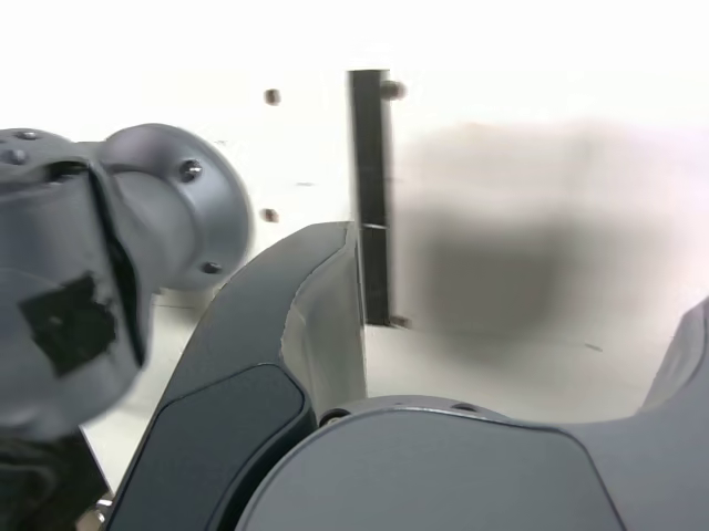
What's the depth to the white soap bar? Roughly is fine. I'd need a view that shows the white soap bar, and this one doesn't.
